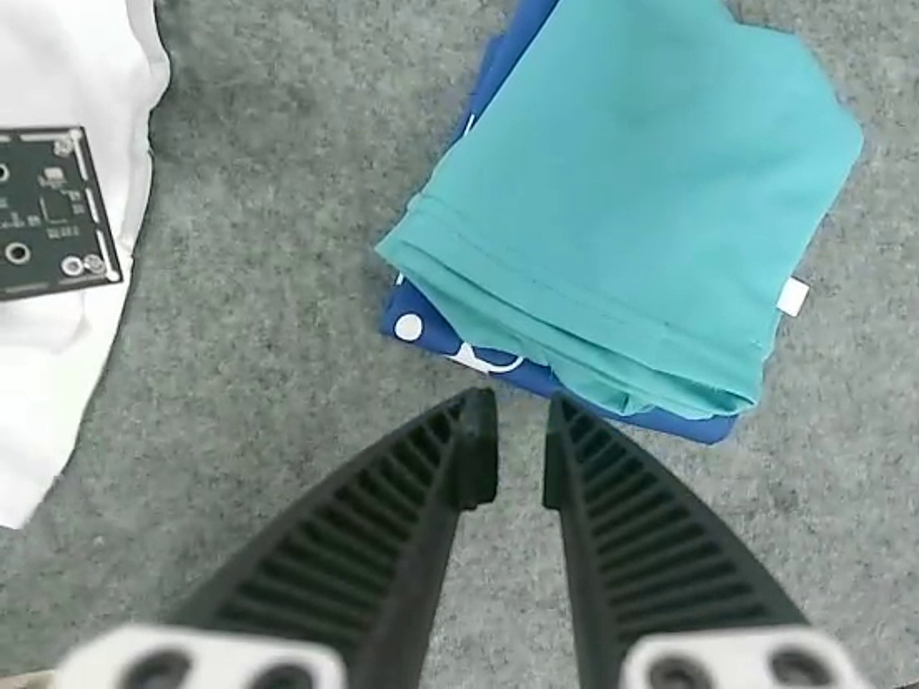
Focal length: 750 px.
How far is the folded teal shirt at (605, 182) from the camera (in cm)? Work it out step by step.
Real size ≈ 14.2 cm
Endpoints: (462, 118), (794, 267)
Size in pixels = √((794 − 462)² + (267 − 118)²) = 364 px
Depth = focal length × real size ÷ size in pixels = 750 × 14.2 ÷ 364 = 29.3 cm
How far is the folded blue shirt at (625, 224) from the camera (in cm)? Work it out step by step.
Real size ≈ 15.2 cm
Endpoints: (543, 363), (743, 25)
Size in pixels = √((743 − 543)² + (363 − 25)²) = 393 px
Depth = focal length × real size ÷ size in pixels = 750 × 15.2 ÷ 393 = 29.0 cm
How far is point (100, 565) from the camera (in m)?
0.26
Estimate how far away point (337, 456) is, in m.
0.29
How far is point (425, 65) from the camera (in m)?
0.30
